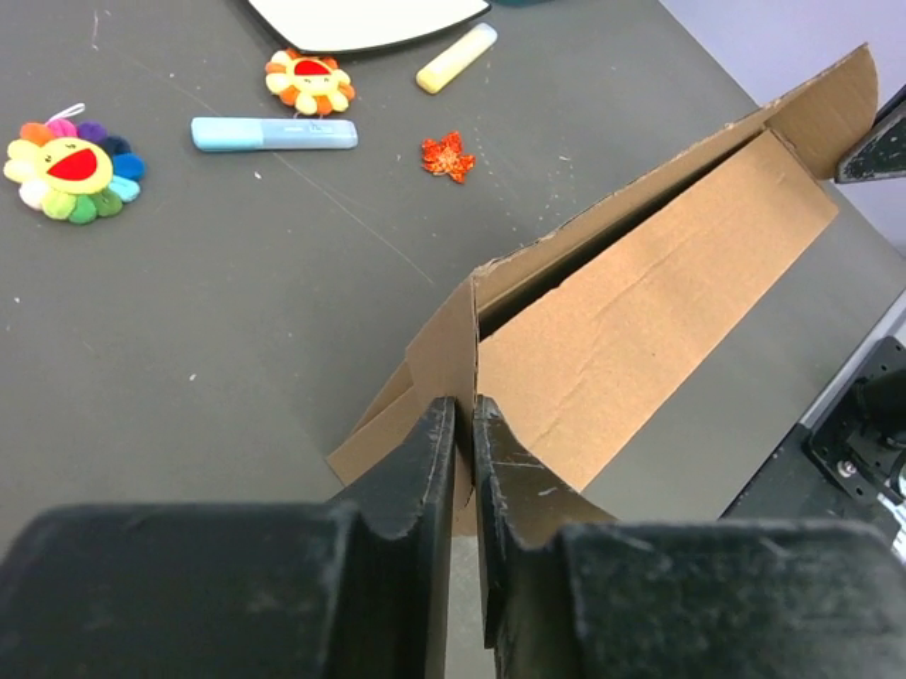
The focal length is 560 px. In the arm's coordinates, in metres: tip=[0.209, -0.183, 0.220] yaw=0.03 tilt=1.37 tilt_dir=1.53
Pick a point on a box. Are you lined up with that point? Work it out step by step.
Box: at (581, 328)
Spot straight below the gripper: (463, 411)
Gap right in the picture ≈ 0.050 m
Gap up in the picture ≈ 0.045 m
Picture right, in the arm's axes = (cos(yaw), sin(yaw)) = (cos(0.03), sin(0.03)) = (1.000, 0.030)
Picture up, in the arm's axes = (-sin(yaw), cos(yaw)) = (-0.030, 1.000)
Move = gap right · picture right + gap up · picture up = 0.050 · (1.000, 0.030) + 0.045 · (-0.030, 1.000) = (0.049, 0.046) m
Goal = tip + move = (0.209, -0.183) + (0.049, 0.046) = (0.258, -0.137) m
Distance to move = √(0.049² + 0.046²) = 0.067 m
Lined up (within 0.02 m)? 0.067 ≥ 0.02, so no
